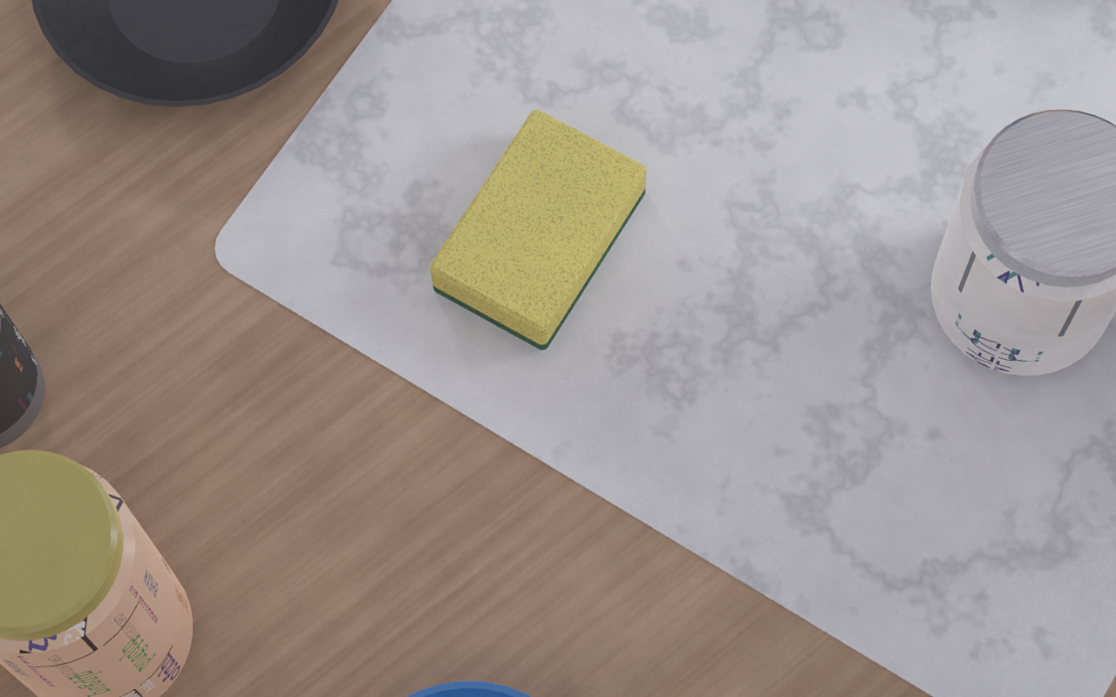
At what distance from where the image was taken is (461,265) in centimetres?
99.8

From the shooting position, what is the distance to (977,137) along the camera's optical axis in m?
1.045

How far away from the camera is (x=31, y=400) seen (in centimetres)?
99.4

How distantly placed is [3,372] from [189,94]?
167 mm

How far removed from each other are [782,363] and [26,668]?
35.5 cm

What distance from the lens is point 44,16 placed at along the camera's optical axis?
1.051 m

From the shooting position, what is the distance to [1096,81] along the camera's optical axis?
1.053 meters

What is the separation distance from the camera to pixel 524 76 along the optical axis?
1.060 m

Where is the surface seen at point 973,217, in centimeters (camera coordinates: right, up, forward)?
(16.8, 5.3, 91.9)

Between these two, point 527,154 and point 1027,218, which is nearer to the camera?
point 1027,218

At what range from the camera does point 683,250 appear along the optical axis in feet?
3.372

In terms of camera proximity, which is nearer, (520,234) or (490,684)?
(490,684)

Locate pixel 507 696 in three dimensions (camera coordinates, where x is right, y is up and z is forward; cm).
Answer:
(-2.1, -14.3, 93.2)

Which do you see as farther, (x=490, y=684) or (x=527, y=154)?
(x=527, y=154)

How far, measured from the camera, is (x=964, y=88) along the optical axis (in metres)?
1.054

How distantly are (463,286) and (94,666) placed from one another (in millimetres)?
237

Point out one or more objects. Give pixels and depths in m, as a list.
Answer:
- sponge (539, 229): 1.004 m

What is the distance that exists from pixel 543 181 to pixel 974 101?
0.207m
